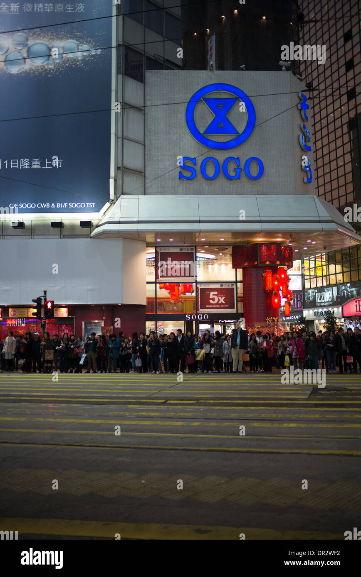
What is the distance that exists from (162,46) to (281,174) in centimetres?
1146

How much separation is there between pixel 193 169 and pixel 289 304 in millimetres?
10182

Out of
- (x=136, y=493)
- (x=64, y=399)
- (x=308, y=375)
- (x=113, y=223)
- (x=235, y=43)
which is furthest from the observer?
(x=235, y=43)

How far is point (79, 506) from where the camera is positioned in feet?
15.7

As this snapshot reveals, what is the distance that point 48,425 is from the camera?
8.99 metres

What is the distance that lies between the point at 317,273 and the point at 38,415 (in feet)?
188

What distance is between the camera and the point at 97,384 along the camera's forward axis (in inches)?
647

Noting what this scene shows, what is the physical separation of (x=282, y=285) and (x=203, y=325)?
536 cm

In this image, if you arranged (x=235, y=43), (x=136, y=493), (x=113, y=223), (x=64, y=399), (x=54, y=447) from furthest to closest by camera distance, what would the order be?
(x=235, y=43) → (x=113, y=223) → (x=64, y=399) → (x=54, y=447) → (x=136, y=493)

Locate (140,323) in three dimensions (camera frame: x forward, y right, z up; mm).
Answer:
(28672, -2350, -2079)

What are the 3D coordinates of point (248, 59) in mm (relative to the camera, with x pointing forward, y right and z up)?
(47906, 6680, 22631)

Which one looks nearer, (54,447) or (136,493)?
(136,493)

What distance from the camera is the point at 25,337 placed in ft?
80.9

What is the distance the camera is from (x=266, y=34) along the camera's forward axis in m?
48.6

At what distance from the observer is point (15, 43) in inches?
1151

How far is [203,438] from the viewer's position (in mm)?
7758

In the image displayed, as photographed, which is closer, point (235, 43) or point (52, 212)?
point (52, 212)

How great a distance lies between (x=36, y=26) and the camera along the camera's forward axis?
2922 centimetres

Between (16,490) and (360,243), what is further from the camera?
(360,243)

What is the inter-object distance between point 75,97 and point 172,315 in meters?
14.3

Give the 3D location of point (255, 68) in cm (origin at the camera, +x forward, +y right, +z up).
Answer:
(4797, 743, 2180)

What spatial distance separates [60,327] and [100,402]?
58.1ft

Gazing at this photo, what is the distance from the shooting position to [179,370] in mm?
21844
